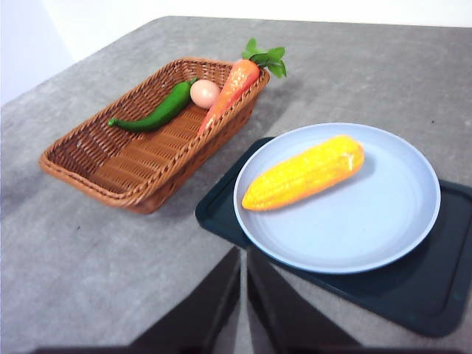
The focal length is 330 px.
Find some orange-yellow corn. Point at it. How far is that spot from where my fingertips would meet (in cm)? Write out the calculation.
Where the fingertips would meet: pixel (244, 255), depth ≈ 12.3 cm
Orange-yellow corn: pixel (304, 173), depth ≈ 33.3 cm
Forward = object depth - fingertip depth = 33.3 - 12.3 = 21.0 cm
Right of the fingertips ≈ 6.1 cm
Down from the fingertips ≈ -3.2 cm
Straight-line distance = √(forward² + right² + down²) = √(21.0² + 6.1² + (-3.2)²) = 22.1 cm
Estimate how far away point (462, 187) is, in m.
0.33
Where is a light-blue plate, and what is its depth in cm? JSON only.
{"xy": [383, 222], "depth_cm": 32.1}
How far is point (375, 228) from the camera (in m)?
0.32
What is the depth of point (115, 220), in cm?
40.5
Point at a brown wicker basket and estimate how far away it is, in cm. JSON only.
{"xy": [141, 166], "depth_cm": 45.9}
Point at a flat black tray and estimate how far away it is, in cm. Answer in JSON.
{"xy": [435, 296], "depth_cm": 26.6}
